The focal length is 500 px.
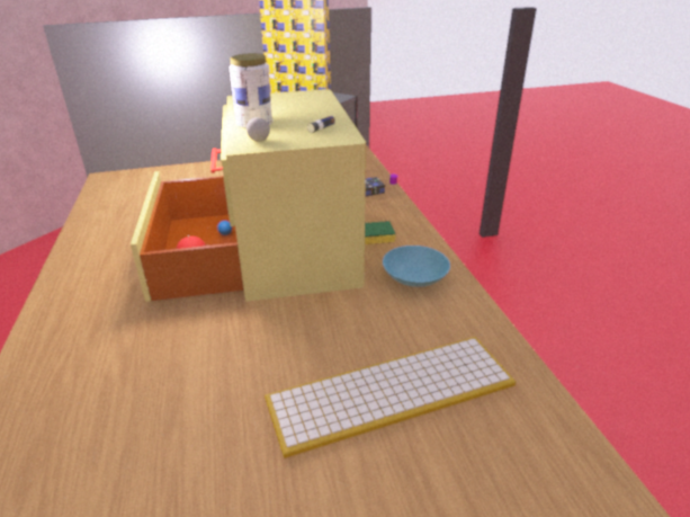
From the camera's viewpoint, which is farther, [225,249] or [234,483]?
[225,249]

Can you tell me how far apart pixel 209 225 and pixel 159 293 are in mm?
342

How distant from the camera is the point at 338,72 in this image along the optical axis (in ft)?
5.964

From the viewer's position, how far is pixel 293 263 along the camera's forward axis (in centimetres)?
111.8

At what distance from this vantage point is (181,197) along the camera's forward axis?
1414 mm

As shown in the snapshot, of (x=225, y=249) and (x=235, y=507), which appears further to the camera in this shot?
(x=225, y=249)

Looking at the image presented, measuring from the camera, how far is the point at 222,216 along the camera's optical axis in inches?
57.50

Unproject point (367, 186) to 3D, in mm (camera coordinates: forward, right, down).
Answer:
(1594, 71, -229)

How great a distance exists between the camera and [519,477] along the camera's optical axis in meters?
0.782

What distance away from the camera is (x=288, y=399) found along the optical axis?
0.886m

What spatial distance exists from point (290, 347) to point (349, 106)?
116.2 centimetres

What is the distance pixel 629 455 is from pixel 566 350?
1.789 ft

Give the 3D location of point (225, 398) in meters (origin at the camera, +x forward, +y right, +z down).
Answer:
(0.909, -0.216, 0.252)

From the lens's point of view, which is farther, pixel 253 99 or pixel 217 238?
pixel 217 238

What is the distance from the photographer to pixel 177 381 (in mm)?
943

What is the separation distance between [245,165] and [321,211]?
187mm

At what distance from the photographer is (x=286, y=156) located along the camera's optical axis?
982 mm
